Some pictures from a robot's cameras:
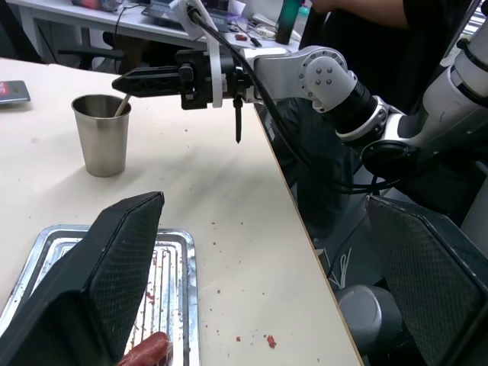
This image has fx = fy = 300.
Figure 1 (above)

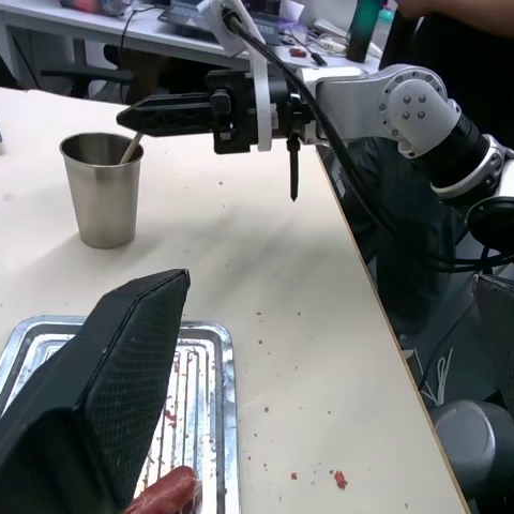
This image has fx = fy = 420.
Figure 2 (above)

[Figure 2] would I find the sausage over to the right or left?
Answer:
left
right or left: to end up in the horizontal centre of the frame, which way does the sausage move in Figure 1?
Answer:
right
